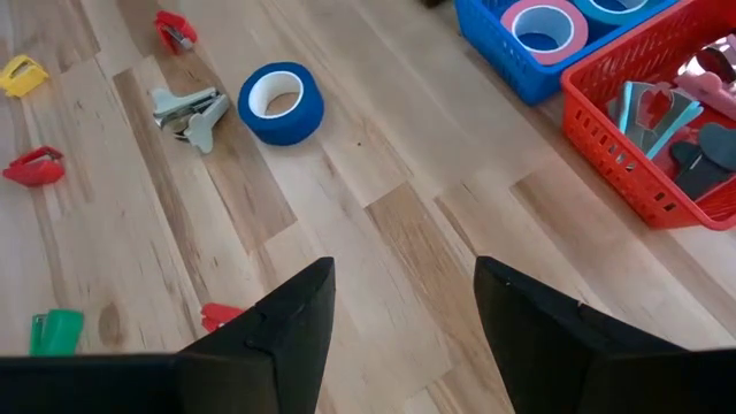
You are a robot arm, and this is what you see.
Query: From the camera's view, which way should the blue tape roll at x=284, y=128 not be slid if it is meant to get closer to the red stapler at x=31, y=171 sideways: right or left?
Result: Right.
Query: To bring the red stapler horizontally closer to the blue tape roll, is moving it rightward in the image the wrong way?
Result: No.
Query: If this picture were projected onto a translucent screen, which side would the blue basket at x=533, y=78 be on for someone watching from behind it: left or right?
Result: Left.
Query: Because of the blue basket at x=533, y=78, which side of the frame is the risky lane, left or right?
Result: Right.
